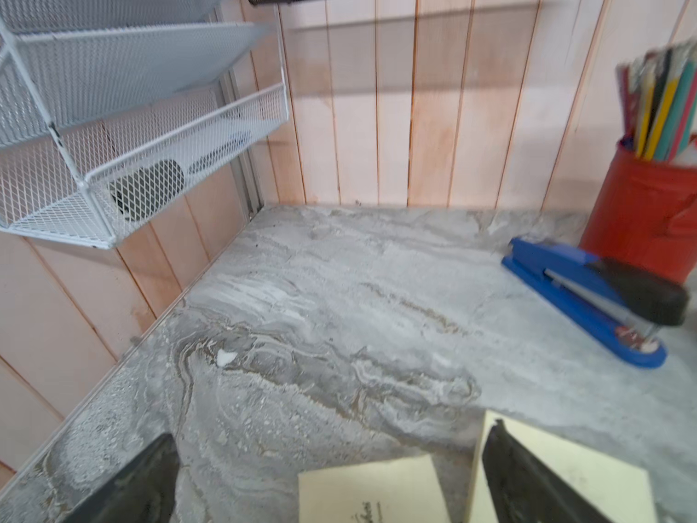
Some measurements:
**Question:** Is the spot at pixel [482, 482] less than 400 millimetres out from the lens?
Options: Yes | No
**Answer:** Yes

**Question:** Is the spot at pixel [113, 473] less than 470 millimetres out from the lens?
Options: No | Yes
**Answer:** Yes

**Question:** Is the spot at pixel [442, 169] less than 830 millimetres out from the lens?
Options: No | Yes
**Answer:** Yes

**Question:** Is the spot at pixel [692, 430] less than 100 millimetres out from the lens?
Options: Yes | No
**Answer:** No

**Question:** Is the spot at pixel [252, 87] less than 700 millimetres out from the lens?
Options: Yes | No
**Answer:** Yes

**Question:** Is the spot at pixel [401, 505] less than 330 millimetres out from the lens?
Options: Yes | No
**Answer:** Yes

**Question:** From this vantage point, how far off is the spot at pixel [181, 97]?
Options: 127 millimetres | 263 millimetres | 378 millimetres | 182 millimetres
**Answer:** 378 millimetres

